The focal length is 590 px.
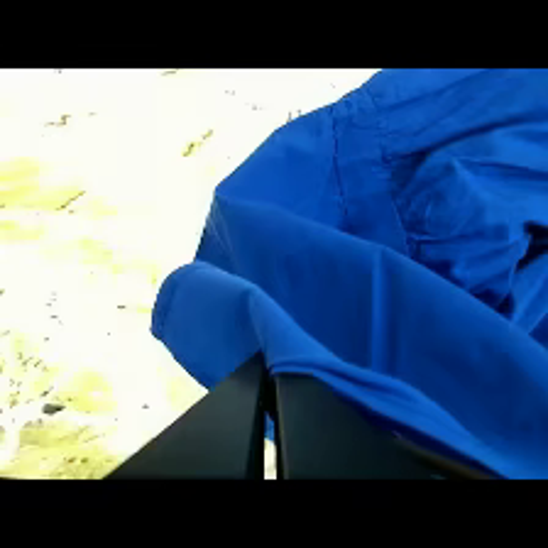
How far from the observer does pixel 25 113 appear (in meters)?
0.308

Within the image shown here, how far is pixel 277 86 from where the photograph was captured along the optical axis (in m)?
0.334

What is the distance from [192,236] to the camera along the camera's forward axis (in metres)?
0.339

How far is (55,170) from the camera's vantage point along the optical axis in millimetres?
316

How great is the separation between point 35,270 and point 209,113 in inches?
5.09

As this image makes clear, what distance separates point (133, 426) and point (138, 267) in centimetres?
9.5

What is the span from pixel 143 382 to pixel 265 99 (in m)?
0.179

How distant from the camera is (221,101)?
33.0cm

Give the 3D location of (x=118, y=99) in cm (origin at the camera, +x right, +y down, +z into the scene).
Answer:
(-7.4, -10.0, 31.8)

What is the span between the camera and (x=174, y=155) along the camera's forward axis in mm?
329

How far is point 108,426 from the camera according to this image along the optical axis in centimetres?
34.4

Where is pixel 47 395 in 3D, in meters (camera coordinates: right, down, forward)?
(-0.118, 0.064, 0.333)

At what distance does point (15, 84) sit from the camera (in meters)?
0.304

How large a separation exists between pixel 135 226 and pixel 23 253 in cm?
6.2

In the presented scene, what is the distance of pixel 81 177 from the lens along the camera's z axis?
1.048ft

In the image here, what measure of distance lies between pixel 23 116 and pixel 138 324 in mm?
128

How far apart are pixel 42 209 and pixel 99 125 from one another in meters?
0.054

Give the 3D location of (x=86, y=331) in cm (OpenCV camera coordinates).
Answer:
(-9.6, 2.8, 33.3)
